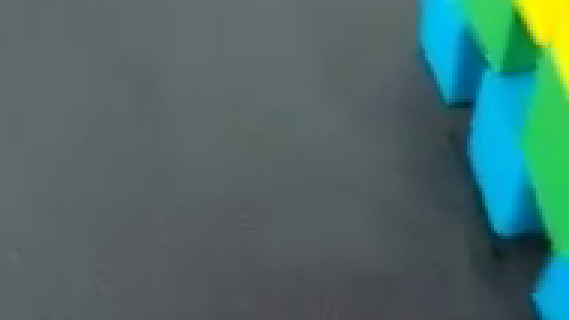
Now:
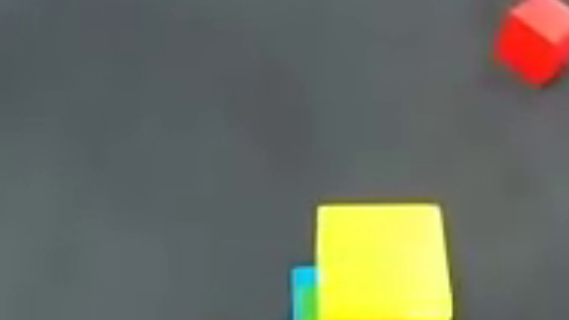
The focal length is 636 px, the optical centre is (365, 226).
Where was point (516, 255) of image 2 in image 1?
out of view
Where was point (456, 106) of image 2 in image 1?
out of view
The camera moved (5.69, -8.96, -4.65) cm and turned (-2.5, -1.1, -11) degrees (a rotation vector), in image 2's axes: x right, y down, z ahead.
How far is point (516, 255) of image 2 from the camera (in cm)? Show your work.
Same point in image 1: out of view, so can't triangulate
Depth by eye ≈ 24.5 cm
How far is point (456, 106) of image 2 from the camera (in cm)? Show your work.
Same point in image 1: out of view, so can't triangulate
Depth by eye ≈ 28.1 cm
